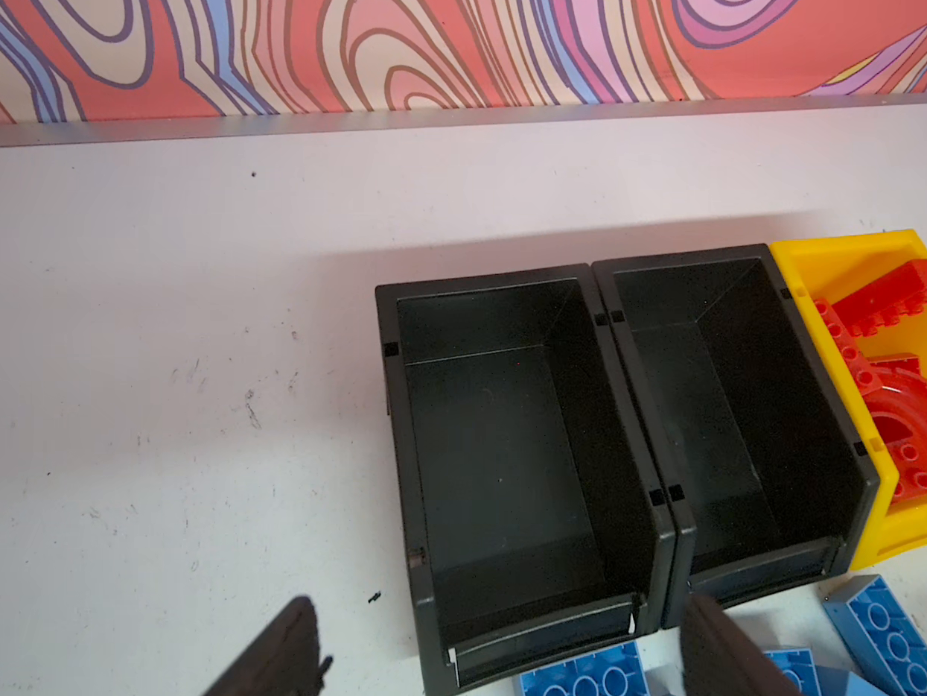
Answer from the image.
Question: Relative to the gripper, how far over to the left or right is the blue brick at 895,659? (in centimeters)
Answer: For the blue brick at 895,659: 22.4 centimeters right.

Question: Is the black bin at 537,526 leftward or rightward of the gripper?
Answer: Looks like right.

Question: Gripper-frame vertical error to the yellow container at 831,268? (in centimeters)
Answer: Move 2.4 centimeters down.

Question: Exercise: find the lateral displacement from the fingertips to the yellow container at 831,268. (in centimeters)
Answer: Something like 23.1 centimeters right.

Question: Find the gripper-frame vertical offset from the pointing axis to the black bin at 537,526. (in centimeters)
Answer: Shift 13.6 centimeters down.

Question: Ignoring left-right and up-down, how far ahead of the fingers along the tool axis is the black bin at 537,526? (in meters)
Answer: About 0.158 meters, forward only.

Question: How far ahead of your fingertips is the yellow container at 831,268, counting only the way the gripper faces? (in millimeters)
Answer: Looks like 263 millimeters.

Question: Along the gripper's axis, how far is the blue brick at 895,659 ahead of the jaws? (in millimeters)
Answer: The blue brick at 895,659 is 112 millimeters ahead.

